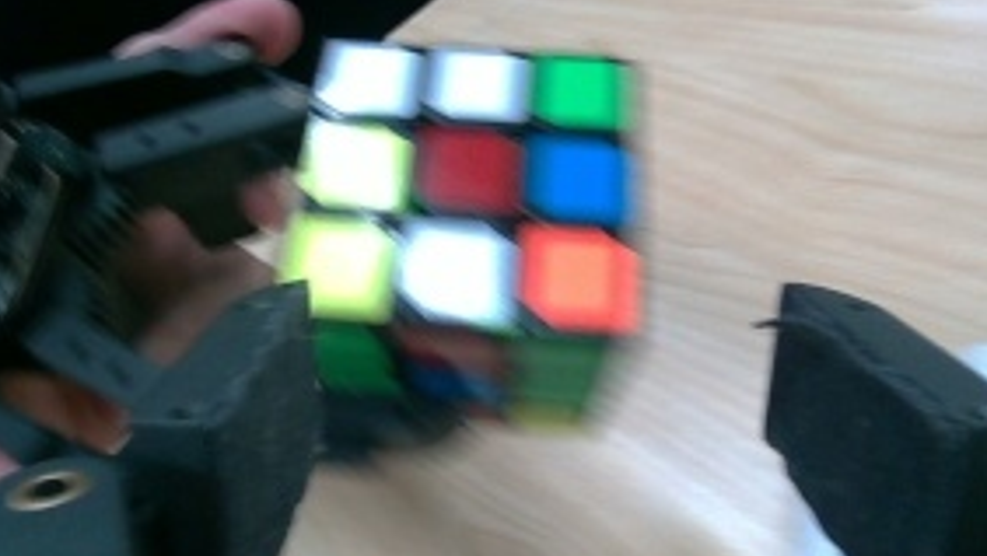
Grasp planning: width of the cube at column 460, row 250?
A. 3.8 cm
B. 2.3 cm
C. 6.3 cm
C.

